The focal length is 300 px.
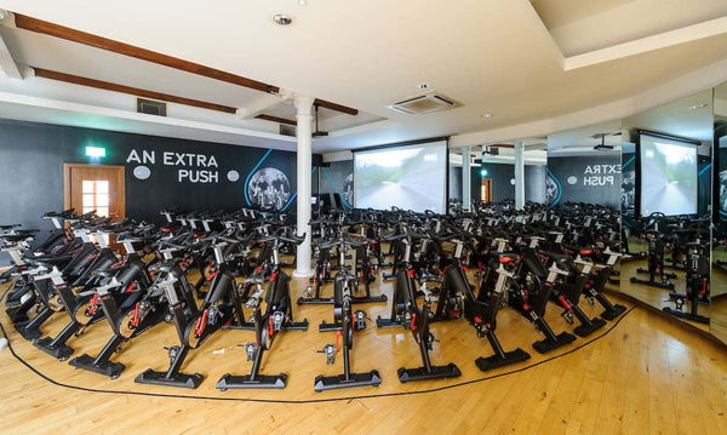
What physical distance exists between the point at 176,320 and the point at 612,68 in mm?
4622

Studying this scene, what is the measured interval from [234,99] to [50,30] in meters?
2.74

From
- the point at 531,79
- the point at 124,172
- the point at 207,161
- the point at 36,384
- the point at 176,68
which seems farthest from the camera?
the point at 207,161

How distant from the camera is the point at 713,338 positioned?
272 centimetres

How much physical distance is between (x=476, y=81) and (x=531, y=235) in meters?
2.06

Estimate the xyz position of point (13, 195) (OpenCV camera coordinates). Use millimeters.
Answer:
(-6377, -398, 5383)

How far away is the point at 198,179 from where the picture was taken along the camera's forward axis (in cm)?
746

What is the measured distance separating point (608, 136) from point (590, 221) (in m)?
1.27

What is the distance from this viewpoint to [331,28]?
2312 millimetres

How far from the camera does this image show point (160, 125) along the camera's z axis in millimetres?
5629

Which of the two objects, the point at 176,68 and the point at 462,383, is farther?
the point at 176,68

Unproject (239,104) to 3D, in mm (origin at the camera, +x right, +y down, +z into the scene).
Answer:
(-2489, -2259, 5914)

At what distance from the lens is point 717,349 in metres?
2.63

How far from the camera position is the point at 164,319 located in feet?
8.93

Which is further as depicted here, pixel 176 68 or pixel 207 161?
pixel 207 161

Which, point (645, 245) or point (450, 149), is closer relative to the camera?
point (645, 245)

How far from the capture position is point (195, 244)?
2.93 meters

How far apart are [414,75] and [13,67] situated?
4893 mm

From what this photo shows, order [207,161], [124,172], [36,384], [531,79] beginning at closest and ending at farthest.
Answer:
[36,384]
[531,79]
[124,172]
[207,161]

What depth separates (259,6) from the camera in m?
2.05

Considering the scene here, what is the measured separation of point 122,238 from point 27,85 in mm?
3257

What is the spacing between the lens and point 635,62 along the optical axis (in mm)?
2881

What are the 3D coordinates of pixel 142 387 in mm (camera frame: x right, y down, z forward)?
(-1563, 1199, 2086)
